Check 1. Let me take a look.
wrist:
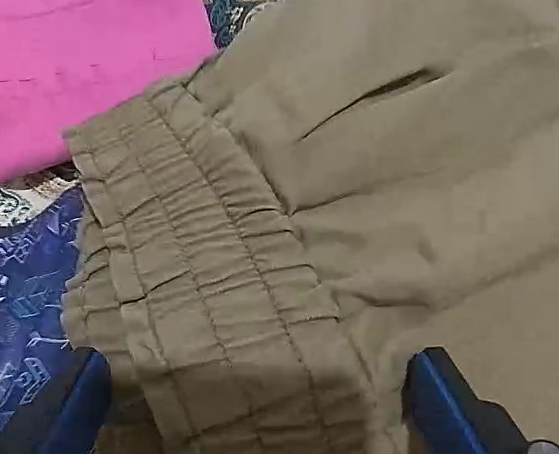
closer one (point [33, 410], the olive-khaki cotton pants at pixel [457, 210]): point [33, 410]
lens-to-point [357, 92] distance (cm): 14.5
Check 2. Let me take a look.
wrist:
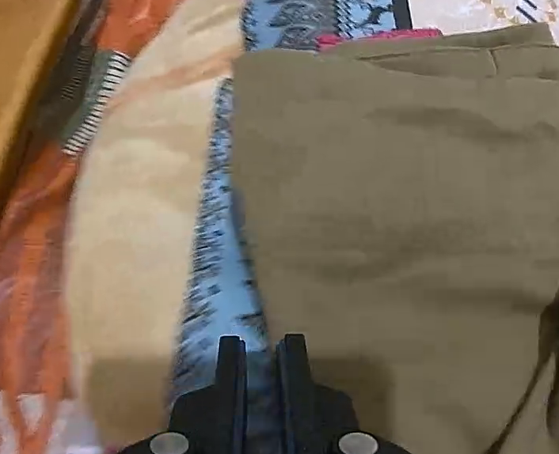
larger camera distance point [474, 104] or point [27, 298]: point [27, 298]
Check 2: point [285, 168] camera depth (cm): 14.1
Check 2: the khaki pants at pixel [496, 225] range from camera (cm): 13.1
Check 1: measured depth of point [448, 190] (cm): 13.1
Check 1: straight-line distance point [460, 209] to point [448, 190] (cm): 0.7
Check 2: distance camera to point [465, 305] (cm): 12.6
